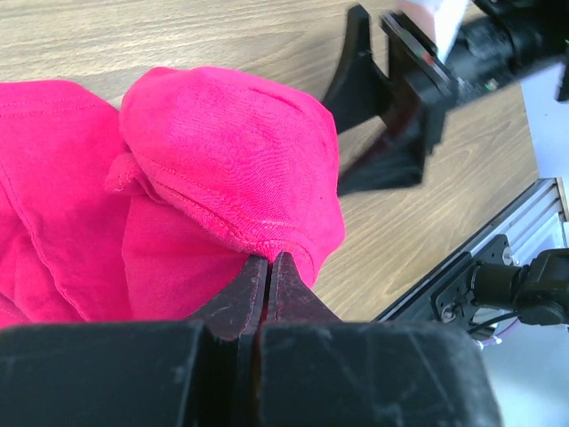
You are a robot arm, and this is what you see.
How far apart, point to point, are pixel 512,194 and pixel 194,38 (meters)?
roughly 0.550 m
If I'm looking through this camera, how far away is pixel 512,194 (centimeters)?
roughly 57.8 cm
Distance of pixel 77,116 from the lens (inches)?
roughly 9.6 in
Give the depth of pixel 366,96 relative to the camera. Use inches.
roughly 11.4 in
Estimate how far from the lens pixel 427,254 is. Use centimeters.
roughly 45.8 cm
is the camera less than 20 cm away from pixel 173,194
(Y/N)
Y
